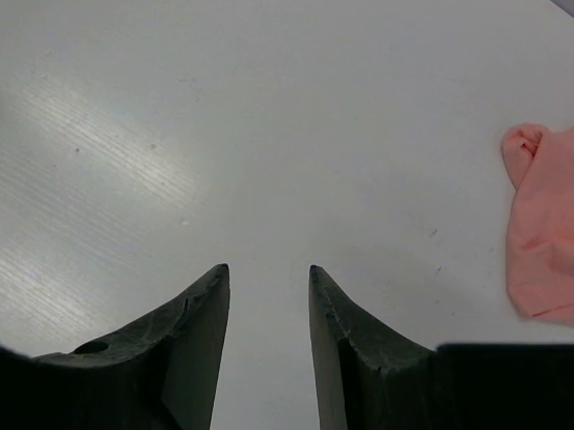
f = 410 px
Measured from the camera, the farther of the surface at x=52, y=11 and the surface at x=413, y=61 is the surface at x=413, y=61.
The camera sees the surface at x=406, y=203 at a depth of 39.0 cm.
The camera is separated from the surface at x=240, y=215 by 36.2 cm.
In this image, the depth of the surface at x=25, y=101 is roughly 34.3 cm.
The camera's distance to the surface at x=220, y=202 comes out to 36.0 cm.
